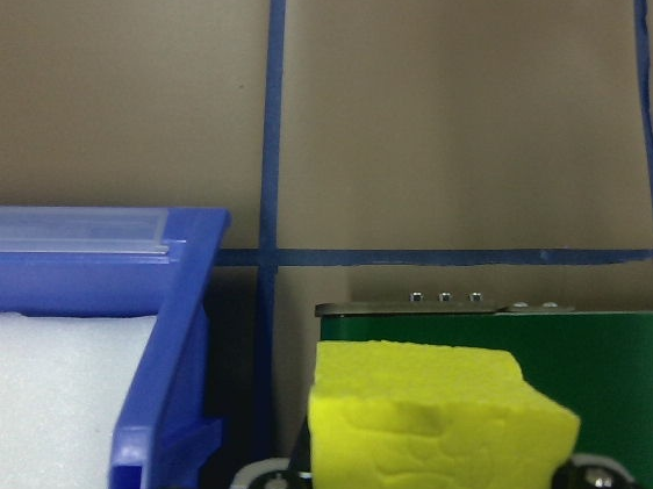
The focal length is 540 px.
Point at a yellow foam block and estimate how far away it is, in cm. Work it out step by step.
Pixel: (422, 428)
Edge pixels: (310, 428), (578, 428)
Apparent size = 578 - 310 = 268 px
Real size ≈ 5.6 cm
Distance = focal length × real size / apparent size = 540 × 5.6 / 268 = 11.3 cm
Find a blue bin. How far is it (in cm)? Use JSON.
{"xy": [73, 261], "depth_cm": 23.6}
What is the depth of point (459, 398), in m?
0.113
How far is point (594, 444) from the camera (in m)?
0.233
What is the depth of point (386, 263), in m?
0.314
